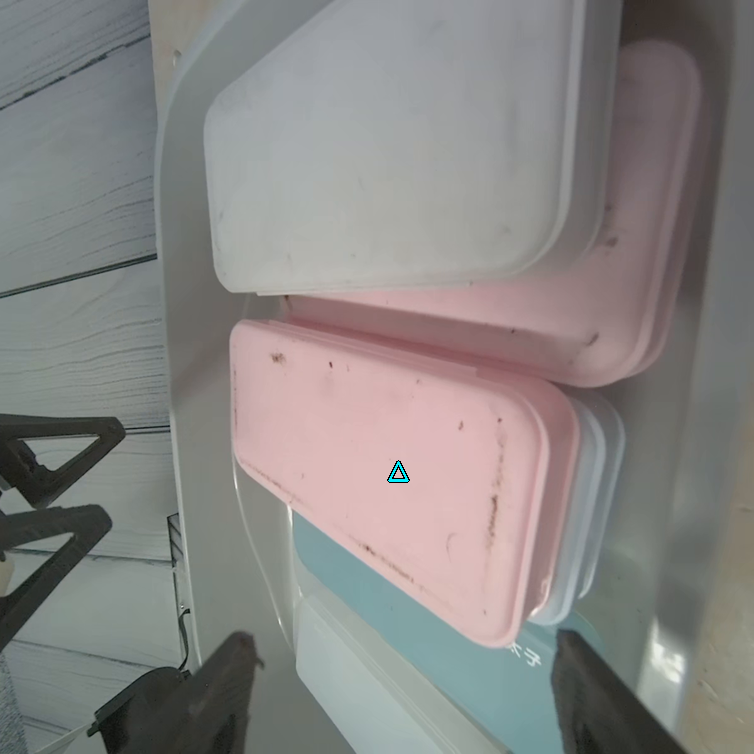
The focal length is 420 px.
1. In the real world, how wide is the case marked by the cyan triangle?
Approx. 3.6 inches
